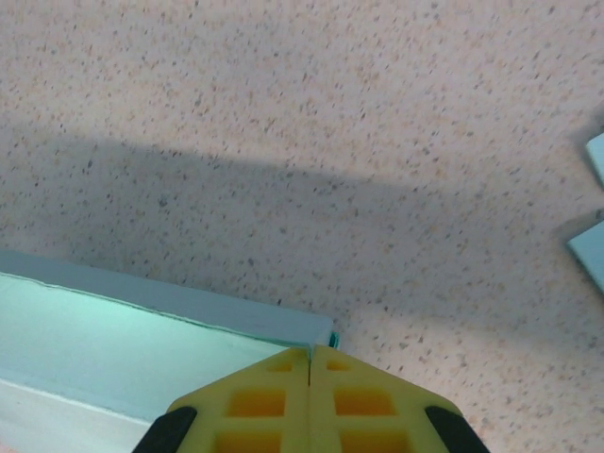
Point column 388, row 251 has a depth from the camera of 21.1 cm.
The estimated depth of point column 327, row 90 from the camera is 24.0 cm.
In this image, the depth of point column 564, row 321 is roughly 19.0 cm.
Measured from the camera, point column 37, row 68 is 27.9 cm away.
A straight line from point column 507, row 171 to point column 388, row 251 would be 8.3 cm long.
